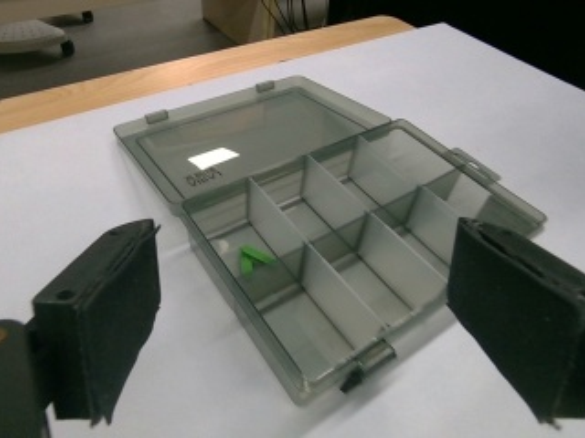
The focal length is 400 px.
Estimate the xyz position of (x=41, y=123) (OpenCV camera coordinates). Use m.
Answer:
(-0.246, -0.094, 0.369)

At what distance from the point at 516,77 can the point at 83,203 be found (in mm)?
497

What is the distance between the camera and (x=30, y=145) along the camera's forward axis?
12.55 inches

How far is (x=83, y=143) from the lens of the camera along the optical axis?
1.073 ft

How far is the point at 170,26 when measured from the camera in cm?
186.3

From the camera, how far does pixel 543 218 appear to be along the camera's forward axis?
0.26 meters

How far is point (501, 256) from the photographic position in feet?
0.26

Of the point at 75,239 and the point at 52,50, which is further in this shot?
the point at 52,50

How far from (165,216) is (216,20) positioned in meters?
1.88

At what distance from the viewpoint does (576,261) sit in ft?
0.98

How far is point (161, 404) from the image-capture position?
198mm

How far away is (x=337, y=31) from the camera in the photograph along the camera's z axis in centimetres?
58.5

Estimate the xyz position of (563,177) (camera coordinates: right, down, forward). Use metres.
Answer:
(0.237, -0.036, 0.364)

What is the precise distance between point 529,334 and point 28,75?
6.060 feet

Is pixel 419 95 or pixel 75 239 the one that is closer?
pixel 75 239

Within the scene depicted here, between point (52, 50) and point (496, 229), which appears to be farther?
point (52, 50)

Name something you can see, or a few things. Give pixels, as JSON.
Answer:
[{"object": "box", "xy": [333, 365]}]

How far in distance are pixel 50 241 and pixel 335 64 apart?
36.2 centimetres
